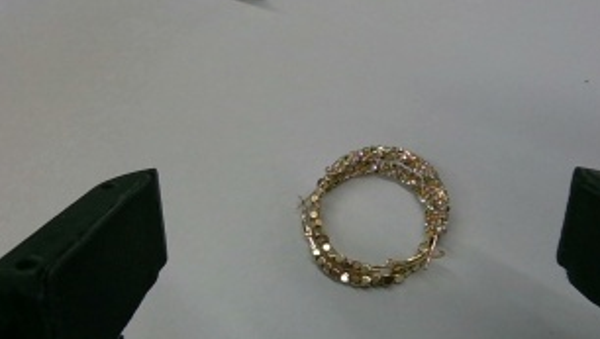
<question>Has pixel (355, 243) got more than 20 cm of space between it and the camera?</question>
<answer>no</answer>
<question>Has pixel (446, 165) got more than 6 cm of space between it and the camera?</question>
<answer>yes</answer>
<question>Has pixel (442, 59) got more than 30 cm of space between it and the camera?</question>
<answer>no</answer>
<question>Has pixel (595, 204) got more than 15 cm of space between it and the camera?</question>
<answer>no</answer>
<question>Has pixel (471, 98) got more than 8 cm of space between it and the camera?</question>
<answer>yes</answer>
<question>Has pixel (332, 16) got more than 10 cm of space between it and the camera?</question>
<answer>yes</answer>
